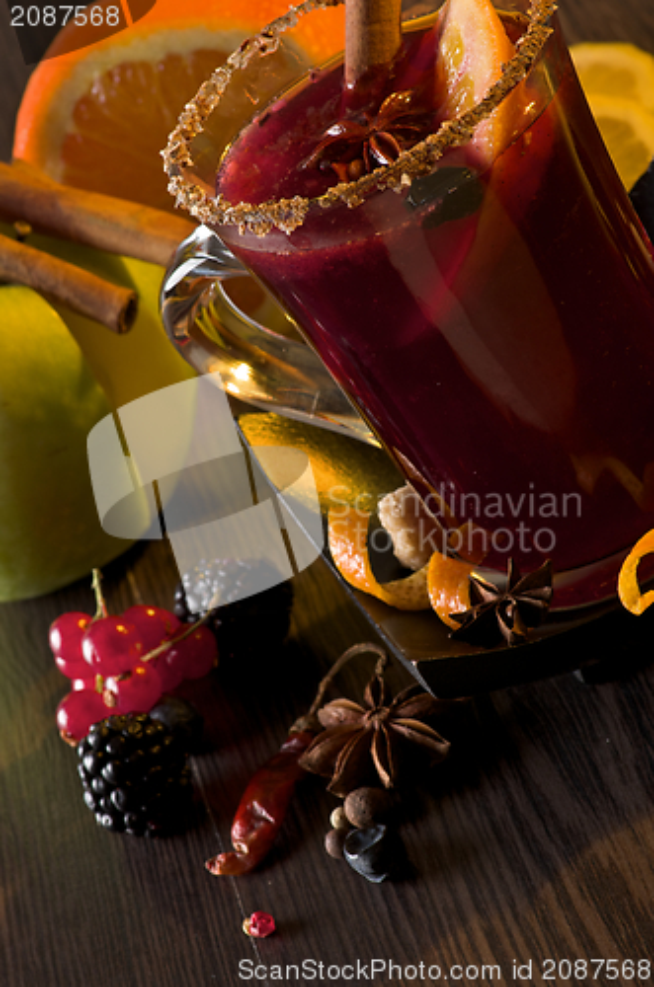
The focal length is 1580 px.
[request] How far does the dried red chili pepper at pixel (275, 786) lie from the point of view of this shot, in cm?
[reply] It's about 27.9 cm away.
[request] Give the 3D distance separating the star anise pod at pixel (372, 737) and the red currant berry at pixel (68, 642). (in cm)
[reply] Just about 6.7 cm.
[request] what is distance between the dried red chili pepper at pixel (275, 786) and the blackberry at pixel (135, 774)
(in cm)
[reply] I'd say 2.5 cm.
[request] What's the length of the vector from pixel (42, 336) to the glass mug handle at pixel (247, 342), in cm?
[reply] The distance is about 4.6 cm.
